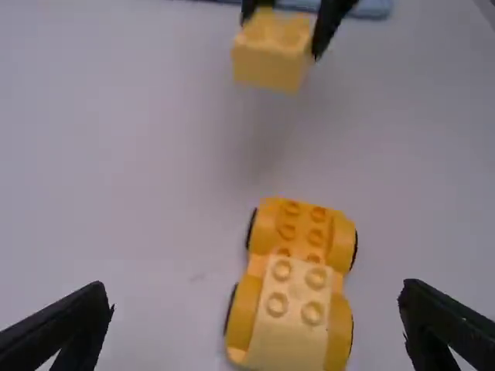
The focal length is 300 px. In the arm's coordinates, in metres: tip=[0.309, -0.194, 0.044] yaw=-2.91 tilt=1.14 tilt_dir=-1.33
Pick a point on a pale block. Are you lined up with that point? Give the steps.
Pale block: pixel (293, 333)
Going straight down, the gripper lands at: (258, 333)
Offset right in the picture: about 0.014 m
Offset up in the picture: about 0.000 m
Picture right, in the arm's axes = (cos(yaw), sin(yaw)) = (cos(-2.91), sin(-2.91)) = (-0.973, -0.230)
Picture up, in the arm's axes = (-sin(yaw), cos(yaw)) = (0.230, -0.973)
Move = offset right * picture right + offset up * picture up = 0.014 * (-0.973, -0.230) + 0.000 * (0.230, -0.973) = (-0.014, -0.003) m
Target = tip + move = (0.309, -0.194) + (-0.014, -0.003) = (0.295, -0.197) m
Distance to move = sqrt((-0.014)^2 + (-0.003)^2) = 0.014 m
Lined up (within 0.02 m)? 0.014 < 0.02, so yes
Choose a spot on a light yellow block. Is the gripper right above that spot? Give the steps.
Light yellow block: pixel (268, 63)
Going straight down, the gripper lands at: (258, 333)
Offset right in the picture: about 0.007 m
Offset up in the picture: about 0.090 m
Picture right, in the arm's axes = (cos(yaw), sin(yaw)) = (cos(-2.91), sin(-2.91)) = (-0.973, -0.230)
Picture up, in the arm's axes = (-sin(yaw), cos(yaw)) = (0.230, -0.973)
Move = offset right * picture right + offset up * picture up = 0.007 * (-0.973, -0.230) + 0.090 * (0.230, -0.973) = (0.014, -0.089) m
Target = tip + move = (0.309, -0.194) + (0.014, -0.089) = (0.323, -0.283) m
Distance to move = sqrt(0.014^2 + (-0.089)^2) = 0.090 m
Lined up (within 0.02 m)? 0.090 >= 0.02, so no
